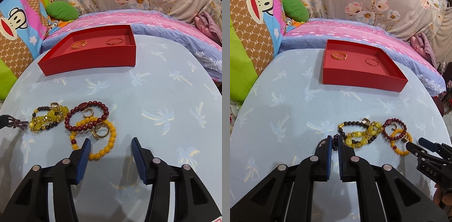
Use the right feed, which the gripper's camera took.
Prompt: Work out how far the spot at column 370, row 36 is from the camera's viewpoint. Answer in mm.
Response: 584

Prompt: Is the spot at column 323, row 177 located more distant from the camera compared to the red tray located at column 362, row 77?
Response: no

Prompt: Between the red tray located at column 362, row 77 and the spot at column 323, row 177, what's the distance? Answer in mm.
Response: 233

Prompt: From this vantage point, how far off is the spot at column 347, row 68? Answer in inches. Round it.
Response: 12

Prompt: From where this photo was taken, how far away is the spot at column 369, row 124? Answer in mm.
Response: 206

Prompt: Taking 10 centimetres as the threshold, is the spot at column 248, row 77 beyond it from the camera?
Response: yes

